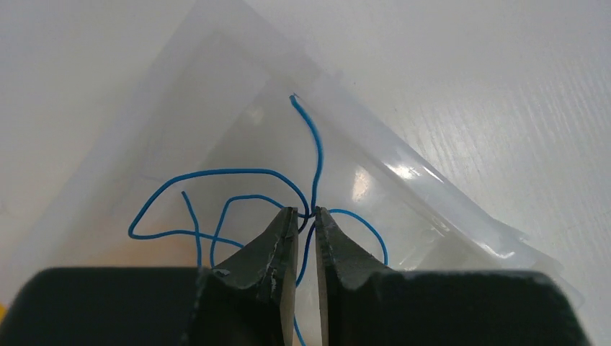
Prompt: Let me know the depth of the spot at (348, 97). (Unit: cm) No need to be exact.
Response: 17 cm

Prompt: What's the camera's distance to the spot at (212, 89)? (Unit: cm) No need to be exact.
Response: 17 cm

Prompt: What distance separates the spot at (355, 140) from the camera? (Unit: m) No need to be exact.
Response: 0.17 m

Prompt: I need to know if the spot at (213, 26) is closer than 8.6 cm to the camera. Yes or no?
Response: No

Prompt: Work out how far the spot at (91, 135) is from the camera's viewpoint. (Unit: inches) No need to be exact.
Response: 7 in

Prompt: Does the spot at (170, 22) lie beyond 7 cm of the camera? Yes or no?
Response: Yes

